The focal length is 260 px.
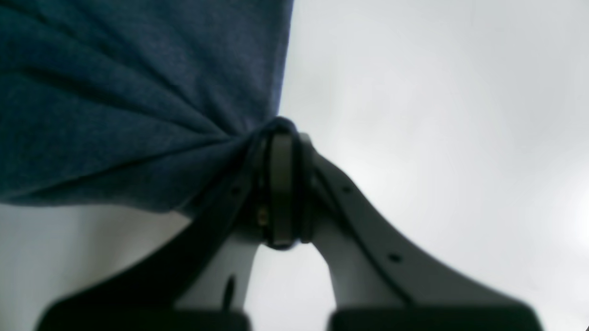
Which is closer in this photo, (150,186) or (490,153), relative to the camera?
(150,186)

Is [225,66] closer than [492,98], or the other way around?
[225,66]

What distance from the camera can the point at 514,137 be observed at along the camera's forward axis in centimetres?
24.1

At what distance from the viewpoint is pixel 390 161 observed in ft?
0.689

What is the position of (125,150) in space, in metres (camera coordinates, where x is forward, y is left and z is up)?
(0.126, 0.083, 0.007)

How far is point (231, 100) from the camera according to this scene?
0.147m

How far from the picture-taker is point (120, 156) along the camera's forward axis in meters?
0.126

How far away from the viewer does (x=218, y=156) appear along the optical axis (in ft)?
0.427

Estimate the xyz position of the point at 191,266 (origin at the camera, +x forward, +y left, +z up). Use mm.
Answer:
(55, 22, -22)

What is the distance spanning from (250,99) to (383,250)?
115 millimetres

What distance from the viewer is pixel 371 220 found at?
0.233 feet

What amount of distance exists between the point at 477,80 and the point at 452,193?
0.100 metres

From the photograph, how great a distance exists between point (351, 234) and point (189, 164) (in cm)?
9.4

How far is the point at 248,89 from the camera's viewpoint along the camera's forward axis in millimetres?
149

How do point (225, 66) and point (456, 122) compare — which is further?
point (456, 122)

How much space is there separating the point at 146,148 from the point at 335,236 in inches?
4.08

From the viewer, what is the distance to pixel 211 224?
7.0 cm

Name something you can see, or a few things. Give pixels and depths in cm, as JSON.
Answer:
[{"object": "cloth", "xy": [130, 99], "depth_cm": 13.2}]
